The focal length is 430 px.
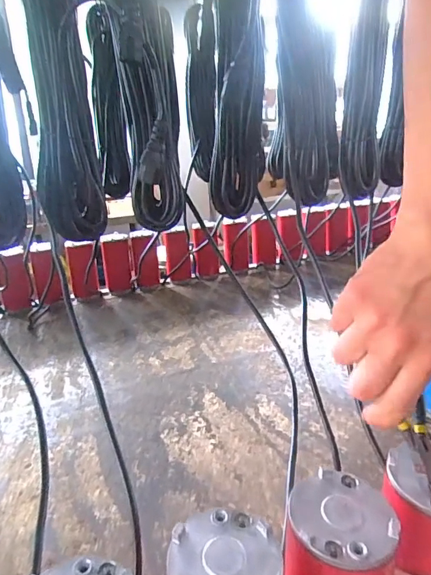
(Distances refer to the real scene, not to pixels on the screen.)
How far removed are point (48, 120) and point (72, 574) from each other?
438 millimetres

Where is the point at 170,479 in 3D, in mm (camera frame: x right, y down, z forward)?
(-61, 257, 592)

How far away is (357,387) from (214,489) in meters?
0.319

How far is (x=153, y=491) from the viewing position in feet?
1.890

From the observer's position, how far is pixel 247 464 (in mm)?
609

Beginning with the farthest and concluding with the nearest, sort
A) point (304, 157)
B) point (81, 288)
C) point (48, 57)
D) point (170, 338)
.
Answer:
1. point (81, 288)
2. point (170, 338)
3. point (304, 157)
4. point (48, 57)

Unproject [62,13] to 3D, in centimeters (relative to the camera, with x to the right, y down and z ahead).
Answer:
(-16.5, -29.6, 44.1)

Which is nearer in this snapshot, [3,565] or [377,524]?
[377,524]

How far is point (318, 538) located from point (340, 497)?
41 mm

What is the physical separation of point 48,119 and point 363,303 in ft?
1.310

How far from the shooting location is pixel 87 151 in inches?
20.16

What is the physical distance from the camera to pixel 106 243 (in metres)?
1.271

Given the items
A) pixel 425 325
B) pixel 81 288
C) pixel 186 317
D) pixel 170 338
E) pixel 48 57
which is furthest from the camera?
pixel 81 288

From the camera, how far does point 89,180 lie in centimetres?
52.2

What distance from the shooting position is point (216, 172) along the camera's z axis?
0.581m

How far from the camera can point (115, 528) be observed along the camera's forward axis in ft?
1.744

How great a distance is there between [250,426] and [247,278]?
715mm

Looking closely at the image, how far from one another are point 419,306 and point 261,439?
0.413 metres

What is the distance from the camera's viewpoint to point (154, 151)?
438 mm

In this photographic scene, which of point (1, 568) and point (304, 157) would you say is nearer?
point (1, 568)

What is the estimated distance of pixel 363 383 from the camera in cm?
33.1

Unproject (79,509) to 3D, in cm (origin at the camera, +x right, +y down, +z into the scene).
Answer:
(-17.3, 28.0, 55.6)
